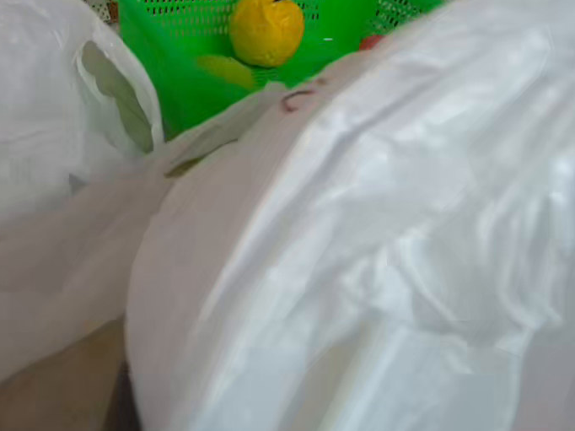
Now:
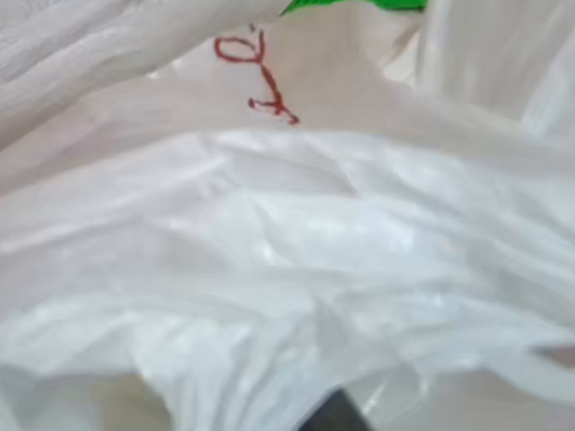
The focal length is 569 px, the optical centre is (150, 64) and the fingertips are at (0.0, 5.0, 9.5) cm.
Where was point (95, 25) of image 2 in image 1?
[114, 218]
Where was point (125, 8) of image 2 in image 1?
[137, 200]
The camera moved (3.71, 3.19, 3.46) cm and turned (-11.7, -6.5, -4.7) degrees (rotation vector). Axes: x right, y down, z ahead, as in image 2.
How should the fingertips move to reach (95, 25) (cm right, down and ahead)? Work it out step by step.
Same point in image 1: (114, 218)
Lens distortion: small
Corrected for the turn = (114, 218) rotated by (11.7, 6.5, 4.7) degrees = (171, 97)
Disparity in x = 171 - 95 = 76 px
Pixels from centre = 171 - 150 = 21 px
Depth = (focal length * move right - pixels from centre * move ahead) / disparity = (569 * 3.71 - 21 * 3.46) / 76 = (2110.99 - 72.66) / 76 = 2038.33 / 76 = 26.8 cm
Right of the camera = (x - centre x) * depth / focal length = (95 - 150) * 26.8 / 569 = -2.6 cm
Down from the camera = (y - centre y) * depth / focal length = (25 - 64) * 26.8 / 569 = -1.8 cm
From the fingertips = (right, down, depth) - fingertips = (-2.6, -1.8, 26.8) - (0.0, 5.0, 9.5) = (-2.6, -6.8, 17.3) cm
Between the fingers? no
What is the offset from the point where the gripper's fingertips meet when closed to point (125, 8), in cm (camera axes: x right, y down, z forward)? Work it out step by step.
Same point in image 1: (137, 200)
Lens distortion: small, but non-square pixels can throw off triangulation
Depth by eye ≈ 27.7 cm
Right of the camera ≈ -1.2 cm
Down from the camera ≈ -2.5 cm
From the fingertips = (right, down, depth) - fingertips = (-1.2, -2.5, 27.7) - (0.0, 5.0, 9.5) = (-1.2, -7.5, 18.2) cm
Between the fingers? no
